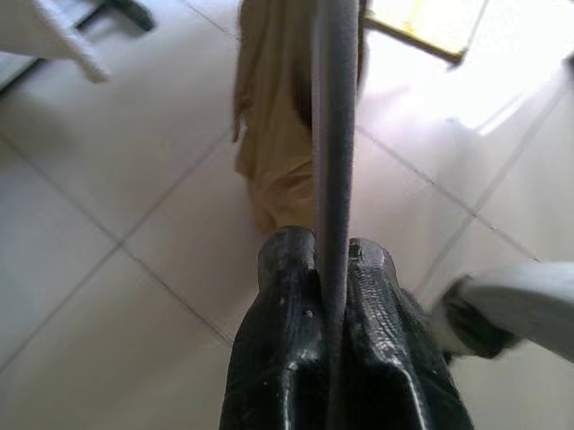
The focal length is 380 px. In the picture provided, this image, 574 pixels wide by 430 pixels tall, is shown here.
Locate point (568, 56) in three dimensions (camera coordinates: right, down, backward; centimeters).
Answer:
(71.1, -40.2, -93.1)

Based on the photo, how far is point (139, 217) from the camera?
0.847m

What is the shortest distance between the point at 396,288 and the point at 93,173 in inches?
36.92

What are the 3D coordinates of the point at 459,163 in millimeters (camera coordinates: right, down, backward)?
(404, -121, -868)

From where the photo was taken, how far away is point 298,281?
0.221 feet

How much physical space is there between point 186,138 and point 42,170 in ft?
1.143

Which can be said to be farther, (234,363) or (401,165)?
(401,165)

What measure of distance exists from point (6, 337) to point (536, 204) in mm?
1219

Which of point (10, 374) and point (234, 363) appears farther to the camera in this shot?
point (10, 374)

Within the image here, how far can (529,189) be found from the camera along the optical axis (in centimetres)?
85.1

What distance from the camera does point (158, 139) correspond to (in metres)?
0.887

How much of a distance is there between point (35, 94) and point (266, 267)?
1086 millimetres

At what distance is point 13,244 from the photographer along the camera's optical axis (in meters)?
0.838

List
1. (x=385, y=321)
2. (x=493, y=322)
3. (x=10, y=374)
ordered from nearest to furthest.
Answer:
1. (x=385, y=321)
2. (x=493, y=322)
3. (x=10, y=374)

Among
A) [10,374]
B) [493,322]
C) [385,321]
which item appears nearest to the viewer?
[385,321]

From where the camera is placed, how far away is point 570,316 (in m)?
0.296

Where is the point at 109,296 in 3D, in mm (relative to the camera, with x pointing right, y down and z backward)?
(-388, 178, -811)

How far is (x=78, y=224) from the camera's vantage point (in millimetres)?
844

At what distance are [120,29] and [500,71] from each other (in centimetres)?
97.9

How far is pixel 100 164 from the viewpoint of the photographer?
874 millimetres

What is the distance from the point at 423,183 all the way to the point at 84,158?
79.8cm

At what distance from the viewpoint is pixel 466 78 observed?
92.4 centimetres
